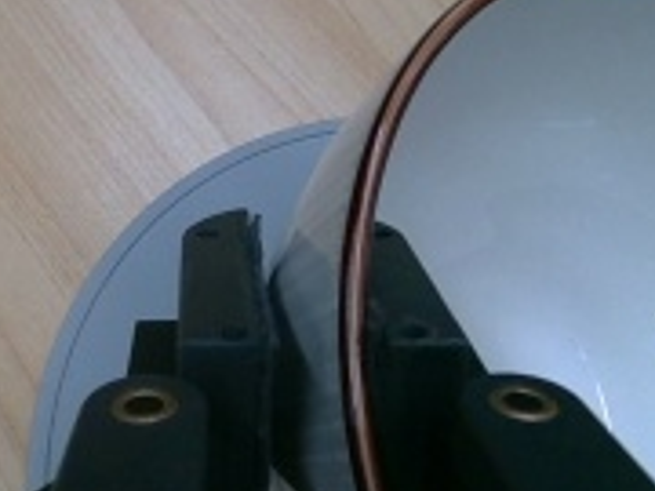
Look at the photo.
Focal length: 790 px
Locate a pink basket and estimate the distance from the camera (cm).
pink basket not found
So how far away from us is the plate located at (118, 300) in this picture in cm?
approx. 16.2 centimeters
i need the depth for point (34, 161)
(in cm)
approx. 17.7 centimeters
